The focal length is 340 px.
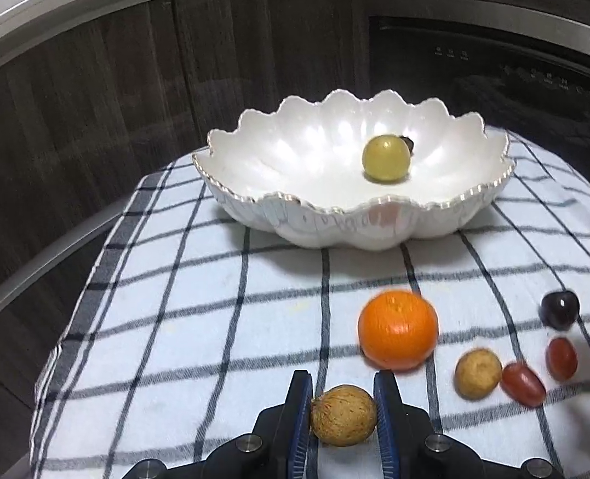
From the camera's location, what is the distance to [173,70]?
483 millimetres

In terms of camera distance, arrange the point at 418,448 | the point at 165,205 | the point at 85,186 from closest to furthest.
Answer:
the point at 418,448 → the point at 165,205 → the point at 85,186

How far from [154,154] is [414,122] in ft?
1.355

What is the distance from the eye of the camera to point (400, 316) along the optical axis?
16.2 centimetres

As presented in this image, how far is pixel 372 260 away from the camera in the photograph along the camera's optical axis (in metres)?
0.248

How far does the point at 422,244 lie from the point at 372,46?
58.7 cm

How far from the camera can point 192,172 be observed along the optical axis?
42.0 centimetres

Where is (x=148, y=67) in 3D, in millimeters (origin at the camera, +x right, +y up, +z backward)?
(-240, 281, -454)

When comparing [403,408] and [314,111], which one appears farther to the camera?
[314,111]

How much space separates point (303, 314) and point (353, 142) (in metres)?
0.254

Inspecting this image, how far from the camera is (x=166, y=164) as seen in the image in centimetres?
55.5

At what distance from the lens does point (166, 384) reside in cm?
18.3

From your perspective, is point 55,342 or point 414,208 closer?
point 414,208

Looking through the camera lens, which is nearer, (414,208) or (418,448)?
(418,448)

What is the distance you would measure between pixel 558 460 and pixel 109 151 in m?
0.628

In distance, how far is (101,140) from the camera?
0.458m

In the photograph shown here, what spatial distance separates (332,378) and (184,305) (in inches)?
4.82

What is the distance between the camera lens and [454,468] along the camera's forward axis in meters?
0.054

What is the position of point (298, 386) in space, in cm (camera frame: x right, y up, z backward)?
(0.0, -4.8, -10.2)

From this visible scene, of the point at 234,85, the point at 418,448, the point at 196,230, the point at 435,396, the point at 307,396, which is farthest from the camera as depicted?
the point at 234,85

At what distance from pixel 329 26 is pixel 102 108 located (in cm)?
47.3

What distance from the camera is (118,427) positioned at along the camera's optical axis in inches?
6.27

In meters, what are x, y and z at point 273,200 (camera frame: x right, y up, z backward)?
(-0.013, 0.023, -0.196)
